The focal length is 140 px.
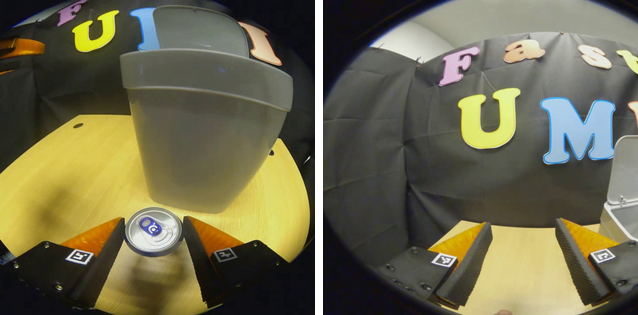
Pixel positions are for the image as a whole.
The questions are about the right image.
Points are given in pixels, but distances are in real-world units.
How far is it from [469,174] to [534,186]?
34.3 cm

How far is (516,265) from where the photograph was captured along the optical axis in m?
0.372

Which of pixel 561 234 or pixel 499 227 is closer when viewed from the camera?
pixel 561 234

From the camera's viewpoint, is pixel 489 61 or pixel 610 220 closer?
pixel 610 220

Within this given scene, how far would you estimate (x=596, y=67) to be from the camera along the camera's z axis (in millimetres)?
434

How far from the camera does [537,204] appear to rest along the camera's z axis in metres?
0.619

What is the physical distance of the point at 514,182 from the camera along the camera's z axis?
0.657 meters

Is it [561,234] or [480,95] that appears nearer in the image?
[561,234]

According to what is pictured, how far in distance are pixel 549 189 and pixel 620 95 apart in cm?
73.6

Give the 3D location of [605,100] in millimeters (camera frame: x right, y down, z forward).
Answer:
(606, -355, 443)

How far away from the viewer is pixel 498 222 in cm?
71.0

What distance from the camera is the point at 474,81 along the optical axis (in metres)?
0.731

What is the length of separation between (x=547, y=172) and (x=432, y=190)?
0.718 meters

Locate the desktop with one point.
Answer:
(520,266)

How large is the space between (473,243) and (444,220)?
91.2cm

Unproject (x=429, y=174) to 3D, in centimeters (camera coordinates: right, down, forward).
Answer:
(-33.6, 12.1, 87.2)

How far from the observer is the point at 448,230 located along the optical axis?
878 mm

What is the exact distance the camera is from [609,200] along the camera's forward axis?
0.809 feet
